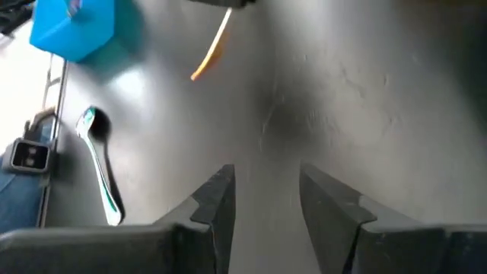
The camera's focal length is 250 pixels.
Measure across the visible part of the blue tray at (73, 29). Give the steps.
Real span ≈ 14.6 cm
Edge pixels: (32, 30), (113, 30)
Apparent span = 113 - 32 = 81 px
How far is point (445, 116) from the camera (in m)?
0.194
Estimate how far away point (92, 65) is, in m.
0.445
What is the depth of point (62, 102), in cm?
44.9
